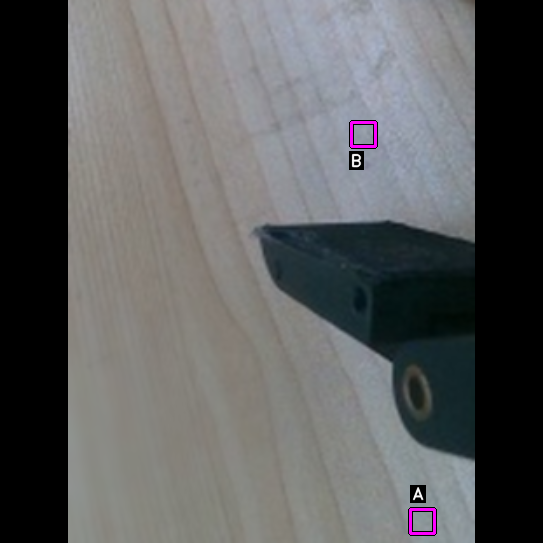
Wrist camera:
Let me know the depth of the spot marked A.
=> 14.2 cm
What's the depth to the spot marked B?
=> 13.9 cm
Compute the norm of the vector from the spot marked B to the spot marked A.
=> 8.4 cm
